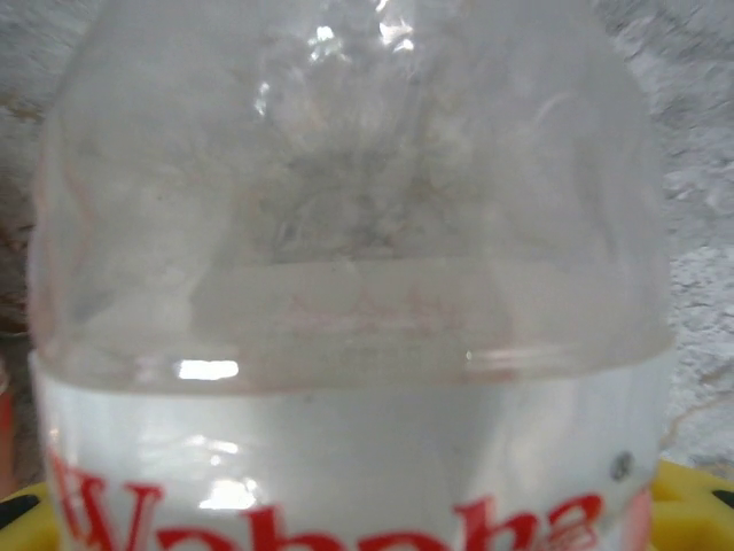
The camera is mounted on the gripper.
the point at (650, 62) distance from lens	11.3 centimetres
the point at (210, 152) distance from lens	10.9 centimetres
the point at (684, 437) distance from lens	12.3 centimetres
